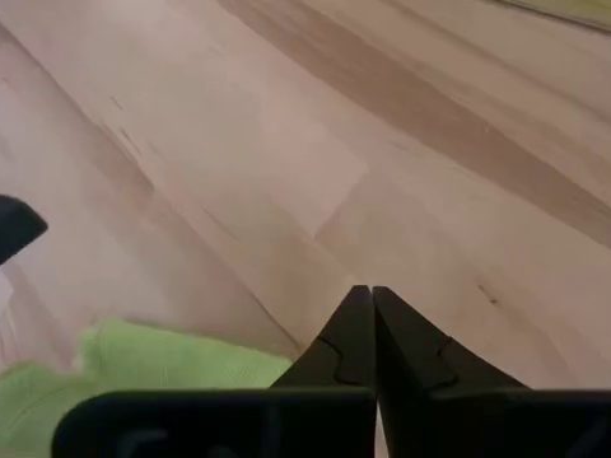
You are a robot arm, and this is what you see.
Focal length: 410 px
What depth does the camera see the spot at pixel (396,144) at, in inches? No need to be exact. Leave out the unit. 8
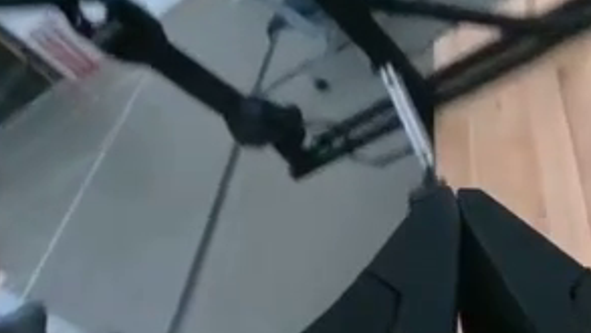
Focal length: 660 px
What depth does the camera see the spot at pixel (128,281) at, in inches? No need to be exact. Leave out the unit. 131
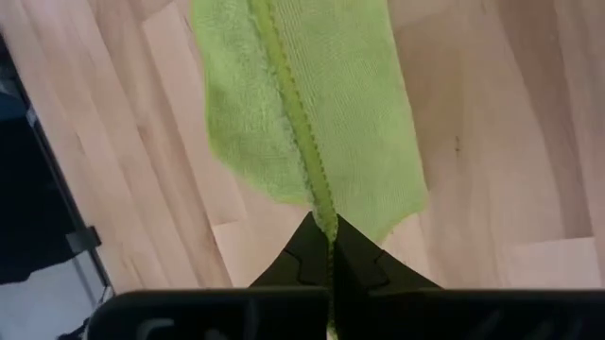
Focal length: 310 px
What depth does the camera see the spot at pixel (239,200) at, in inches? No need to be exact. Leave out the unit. 11
